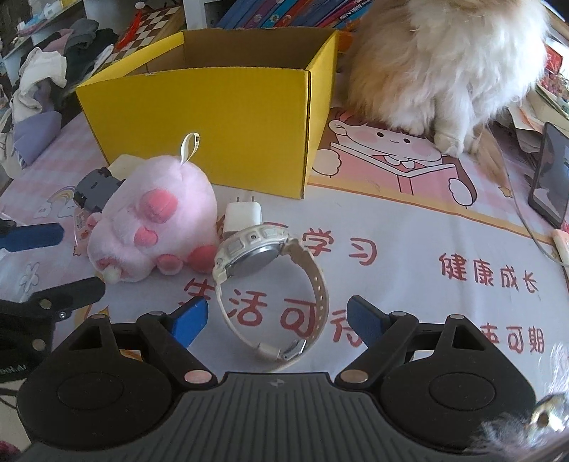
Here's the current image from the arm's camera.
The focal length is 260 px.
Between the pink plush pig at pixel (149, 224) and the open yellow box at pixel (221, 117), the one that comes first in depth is the pink plush pig.
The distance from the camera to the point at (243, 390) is 2.0 inches.
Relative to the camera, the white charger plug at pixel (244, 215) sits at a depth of 7.6 inches.
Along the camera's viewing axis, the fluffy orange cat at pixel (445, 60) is 7.5 inches out.
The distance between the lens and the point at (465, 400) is 1.5 inches.
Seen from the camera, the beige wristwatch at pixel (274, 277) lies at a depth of 7.6 inches.
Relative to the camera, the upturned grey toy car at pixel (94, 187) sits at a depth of 7.6 inches.
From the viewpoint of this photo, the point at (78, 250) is 8.2 inches away.
